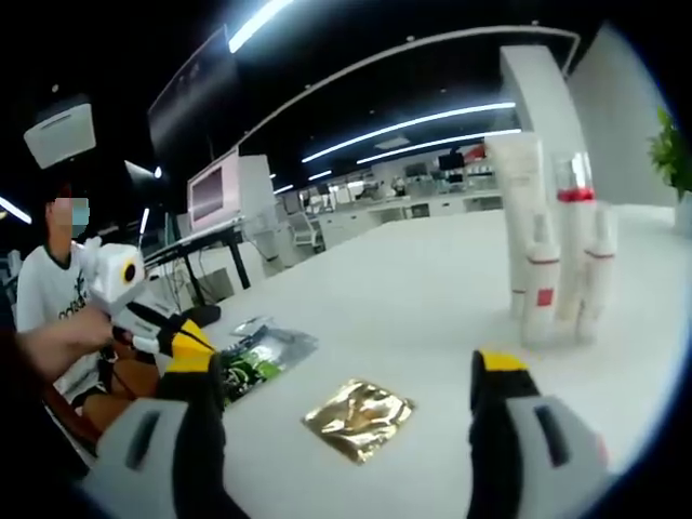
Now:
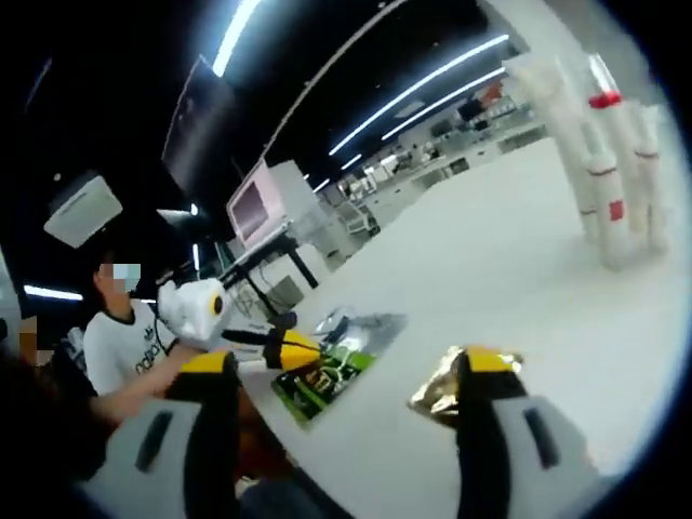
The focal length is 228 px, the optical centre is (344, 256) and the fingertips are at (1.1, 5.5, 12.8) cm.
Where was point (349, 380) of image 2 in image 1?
[254, 385]
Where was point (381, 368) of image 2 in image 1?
[284, 381]
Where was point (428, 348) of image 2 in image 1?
[330, 375]
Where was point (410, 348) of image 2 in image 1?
[314, 371]
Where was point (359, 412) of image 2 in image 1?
[258, 416]
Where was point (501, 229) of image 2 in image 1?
[433, 283]
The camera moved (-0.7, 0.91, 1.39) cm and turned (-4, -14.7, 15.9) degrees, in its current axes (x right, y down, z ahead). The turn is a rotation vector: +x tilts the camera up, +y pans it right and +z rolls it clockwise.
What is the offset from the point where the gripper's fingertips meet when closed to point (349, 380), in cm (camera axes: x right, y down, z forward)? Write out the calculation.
Same point in image 1: (254, 385)
Lens distortion: too large to triangulate
Depth ≈ 19.1 cm
Right of the camera ≈ 0.4 cm
Down from the camera ≈ 11.6 cm
From the fingertips = (right, down, depth) - fingertips = (0.4, 11.6, 19.1) - (1.1, 5.5, 12.8) = (-0.7, 6.1, 6.3) cm
Would closing now pinch that exact spot? no
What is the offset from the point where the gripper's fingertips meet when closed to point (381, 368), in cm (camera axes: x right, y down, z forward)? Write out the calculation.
Same point in image 1: (284, 381)
Lens distortion: too large to triangulate
Depth ≈ 18.5 cm
Right of the camera ≈ 3.3 cm
Down from the camera ≈ 10.0 cm
From the fingertips = (right, down, depth) - fingertips = (3.3, 10.0, 18.5) - (1.1, 5.5, 12.8) = (2.2, 4.5, 5.7) cm
Would closing now pinch that exact spot? no
